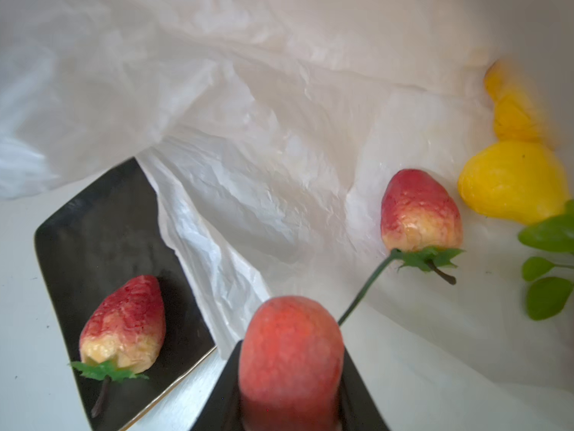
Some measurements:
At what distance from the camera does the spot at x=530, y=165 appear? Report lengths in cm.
~15.2cm
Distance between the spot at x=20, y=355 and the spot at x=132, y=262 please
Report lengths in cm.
~13.5cm
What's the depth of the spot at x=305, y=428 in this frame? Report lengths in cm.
~6.8cm
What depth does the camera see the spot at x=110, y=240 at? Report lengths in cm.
~25.1cm
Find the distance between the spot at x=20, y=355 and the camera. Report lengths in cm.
~24.7cm
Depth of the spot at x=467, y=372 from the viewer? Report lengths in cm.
~17.5cm
